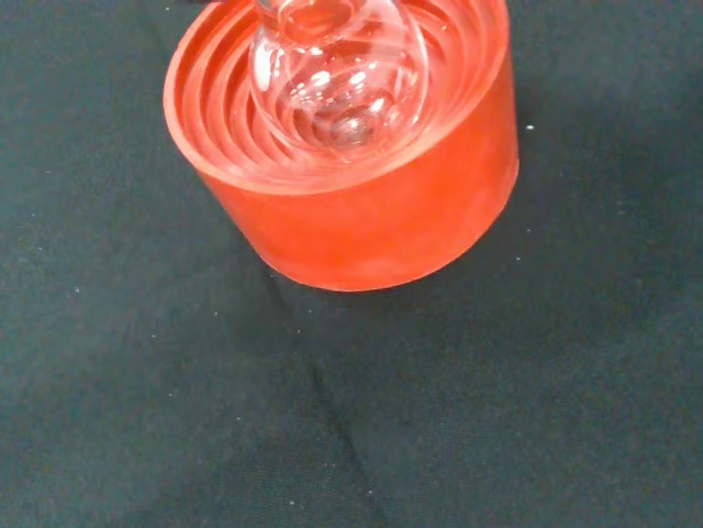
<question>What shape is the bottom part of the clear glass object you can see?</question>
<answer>Round, like a bulb</answer>
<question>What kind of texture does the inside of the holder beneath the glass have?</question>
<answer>Stepped, concentric ridges</answer>
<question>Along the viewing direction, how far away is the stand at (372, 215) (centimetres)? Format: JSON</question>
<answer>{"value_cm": 16.6}</answer>
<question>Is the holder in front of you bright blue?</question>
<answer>No, it's red-orange</answer>
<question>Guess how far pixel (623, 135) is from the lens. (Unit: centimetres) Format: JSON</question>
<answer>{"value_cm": 20.4}</answer>
